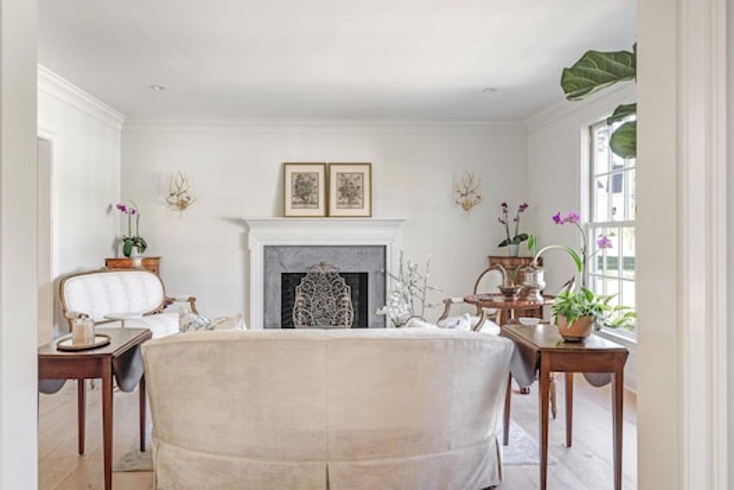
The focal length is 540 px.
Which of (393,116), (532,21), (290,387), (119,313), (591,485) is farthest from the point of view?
(393,116)

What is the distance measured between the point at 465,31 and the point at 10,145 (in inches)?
119

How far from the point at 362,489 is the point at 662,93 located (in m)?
1.81

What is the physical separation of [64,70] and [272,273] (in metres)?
2.83

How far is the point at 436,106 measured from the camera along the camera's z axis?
5514 mm

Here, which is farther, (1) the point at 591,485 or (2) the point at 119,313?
(2) the point at 119,313

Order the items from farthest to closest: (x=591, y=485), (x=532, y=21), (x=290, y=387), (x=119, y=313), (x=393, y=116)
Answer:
(x=393, y=116)
(x=119, y=313)
(x=532, y=21)
(x=591, y=485)
(x=290, y=387)

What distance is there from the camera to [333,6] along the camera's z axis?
10.1 ft

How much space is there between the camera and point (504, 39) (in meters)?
3.67

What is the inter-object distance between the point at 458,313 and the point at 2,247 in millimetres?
5532

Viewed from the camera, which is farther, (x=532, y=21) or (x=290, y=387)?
(x=532, y=21)

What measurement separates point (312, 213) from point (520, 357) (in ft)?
12.4

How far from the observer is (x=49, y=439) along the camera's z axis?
10.0 feet

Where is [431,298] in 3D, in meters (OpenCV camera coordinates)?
(0.75, 0.63, 6.37)

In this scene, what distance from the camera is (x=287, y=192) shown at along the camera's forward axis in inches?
237

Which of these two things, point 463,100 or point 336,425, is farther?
point 463,100

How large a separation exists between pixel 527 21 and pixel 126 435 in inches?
137

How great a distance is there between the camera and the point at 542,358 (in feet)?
8.06

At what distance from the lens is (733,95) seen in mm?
1046

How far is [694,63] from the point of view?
41.0 inches

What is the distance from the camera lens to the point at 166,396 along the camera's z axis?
7.28 ft

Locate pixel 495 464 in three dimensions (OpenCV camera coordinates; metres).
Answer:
(0.59, 1.02, 2.51)

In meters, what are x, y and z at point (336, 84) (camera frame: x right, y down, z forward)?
(-0.27, -1.39, 4.67)
